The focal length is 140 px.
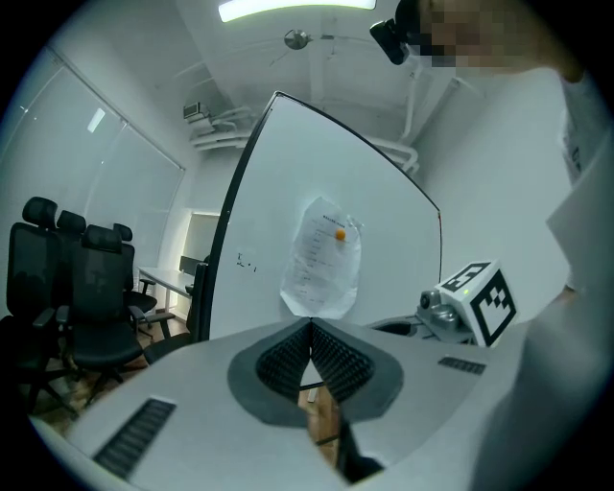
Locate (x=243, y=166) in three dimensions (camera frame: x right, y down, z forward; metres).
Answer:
(-0.146, -0.184, 0.292)

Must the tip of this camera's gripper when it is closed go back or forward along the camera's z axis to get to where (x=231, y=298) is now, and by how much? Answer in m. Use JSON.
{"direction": "forward", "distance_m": 0.158}

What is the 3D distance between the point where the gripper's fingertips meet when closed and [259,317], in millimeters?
235

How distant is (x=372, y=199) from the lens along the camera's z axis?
0.464 metres

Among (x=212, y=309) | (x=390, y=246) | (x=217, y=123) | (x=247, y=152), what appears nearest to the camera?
(x=212, y=309)

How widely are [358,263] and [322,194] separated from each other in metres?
0.215

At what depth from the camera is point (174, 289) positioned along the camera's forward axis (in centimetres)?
113.3

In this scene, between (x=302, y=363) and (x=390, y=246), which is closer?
(x=302, y=363)

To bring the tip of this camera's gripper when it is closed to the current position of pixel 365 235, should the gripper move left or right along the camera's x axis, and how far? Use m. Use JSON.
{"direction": "right", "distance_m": 0.173}

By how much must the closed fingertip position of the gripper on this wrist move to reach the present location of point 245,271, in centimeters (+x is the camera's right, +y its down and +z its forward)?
(-13.6, 0.0, 17.4)

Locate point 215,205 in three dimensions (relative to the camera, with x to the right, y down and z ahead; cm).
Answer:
(-139.3, -61.9, 195.0)

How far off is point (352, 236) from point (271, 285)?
0.258 metres

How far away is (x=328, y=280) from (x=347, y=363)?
1.002 ft

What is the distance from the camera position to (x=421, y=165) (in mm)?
1751

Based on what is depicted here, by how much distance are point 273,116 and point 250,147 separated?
142mm

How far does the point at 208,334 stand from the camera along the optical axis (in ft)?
0.781

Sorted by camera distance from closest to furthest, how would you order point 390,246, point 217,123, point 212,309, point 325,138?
point 212,309, point 325,138, point 390,246, point 217,123

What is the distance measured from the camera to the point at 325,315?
0.347 m

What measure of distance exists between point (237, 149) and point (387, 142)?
2.287 meters

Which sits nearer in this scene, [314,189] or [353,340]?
[353,340]

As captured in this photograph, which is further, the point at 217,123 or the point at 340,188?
the point at 217,123

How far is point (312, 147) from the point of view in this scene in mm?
374

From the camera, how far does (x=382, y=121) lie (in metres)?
1.687

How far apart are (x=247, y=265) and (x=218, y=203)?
7.139 ft

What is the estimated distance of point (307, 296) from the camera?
33.9 centimetres

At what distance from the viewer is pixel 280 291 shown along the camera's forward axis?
0.311m

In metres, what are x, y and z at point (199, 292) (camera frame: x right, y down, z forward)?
(-0.208, 0.089, 0.235)
